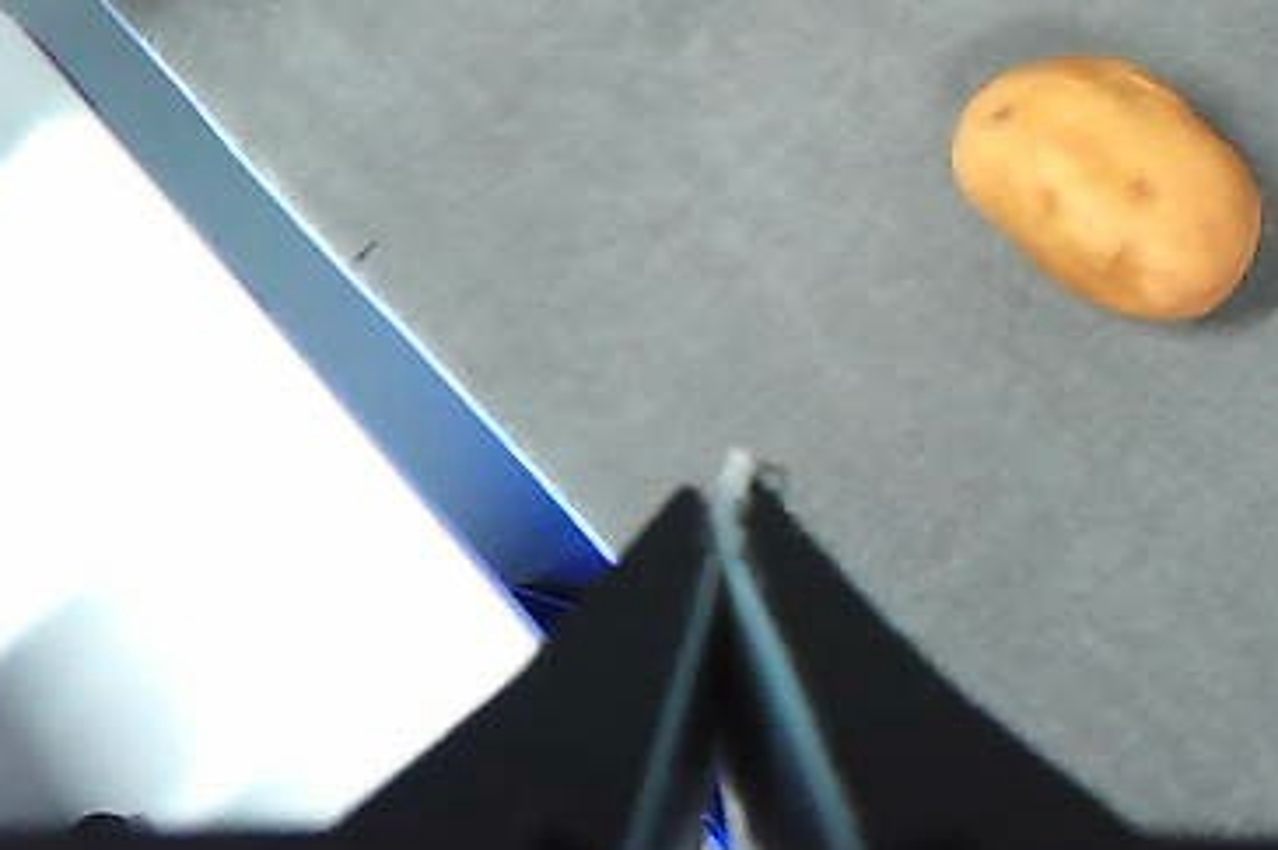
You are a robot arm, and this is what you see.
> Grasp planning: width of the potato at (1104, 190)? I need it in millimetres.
about 62 millimetres
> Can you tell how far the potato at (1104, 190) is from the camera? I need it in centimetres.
about 42.6 centimetres
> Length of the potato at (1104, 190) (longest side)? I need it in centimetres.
about 9.0 centimetres
